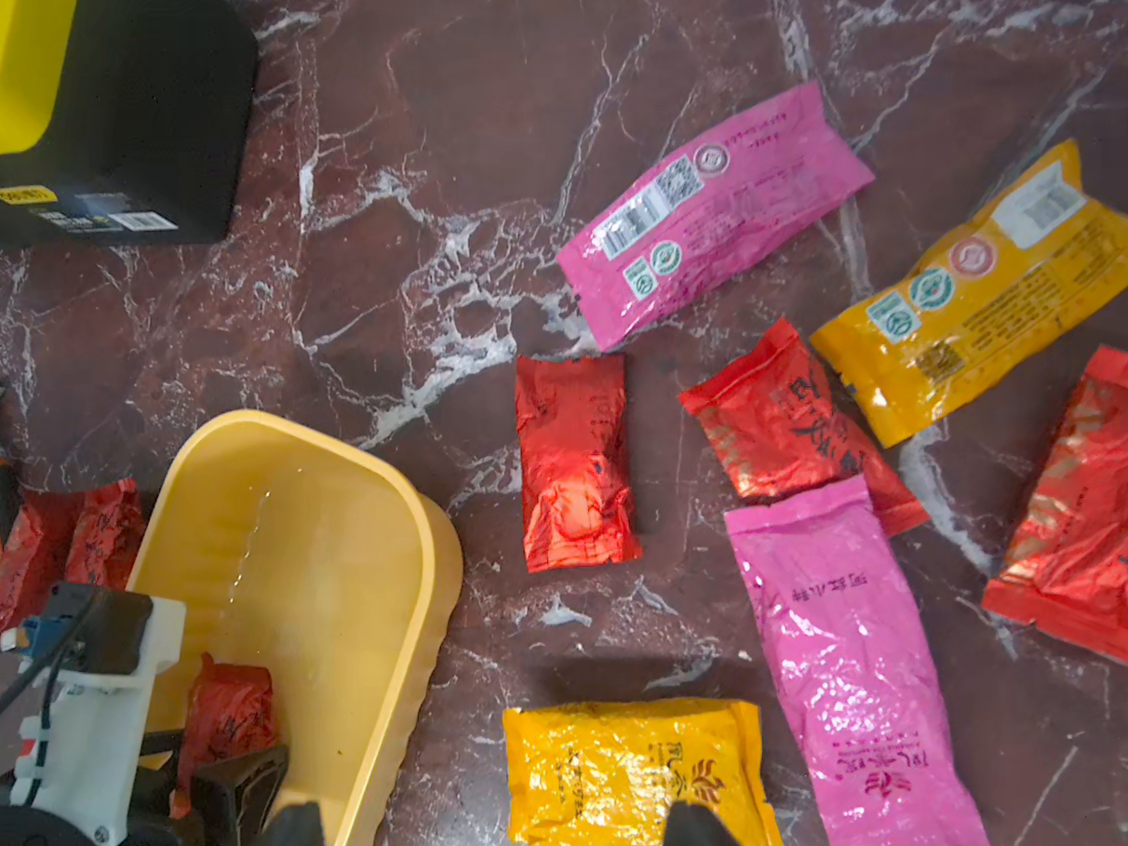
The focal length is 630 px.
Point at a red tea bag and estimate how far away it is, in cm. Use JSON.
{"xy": [787, 442], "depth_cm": 26.0}
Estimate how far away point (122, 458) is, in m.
0.434
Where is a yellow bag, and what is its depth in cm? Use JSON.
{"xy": [1048, 256], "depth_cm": 23.5}
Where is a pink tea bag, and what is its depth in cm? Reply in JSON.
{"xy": [843, 639], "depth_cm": 23.8}
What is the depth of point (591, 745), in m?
0.268
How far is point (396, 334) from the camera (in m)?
0.371
